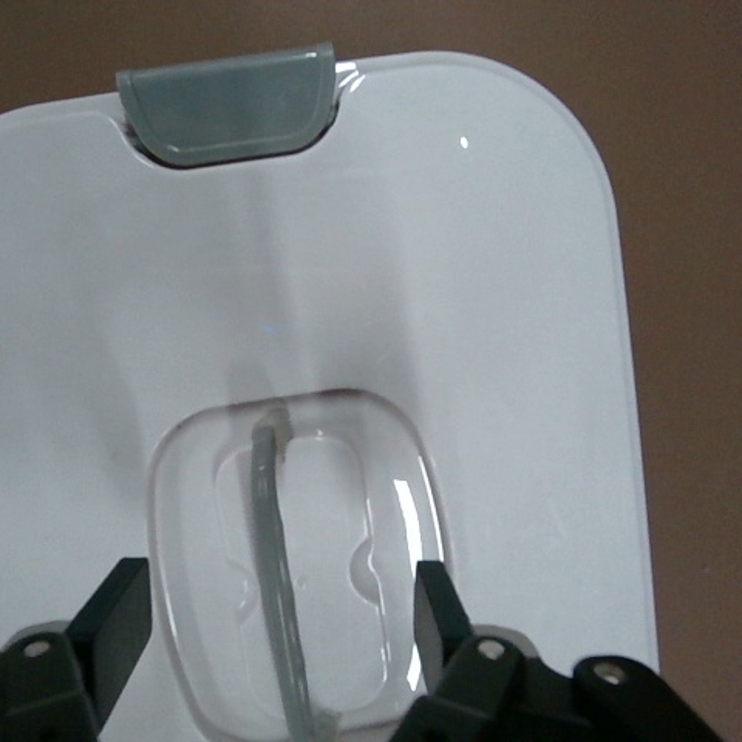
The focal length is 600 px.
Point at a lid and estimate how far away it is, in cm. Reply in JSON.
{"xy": [401, 285], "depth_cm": 18.9}
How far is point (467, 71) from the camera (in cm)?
18.1
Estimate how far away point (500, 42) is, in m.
0.326
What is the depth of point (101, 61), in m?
0.325
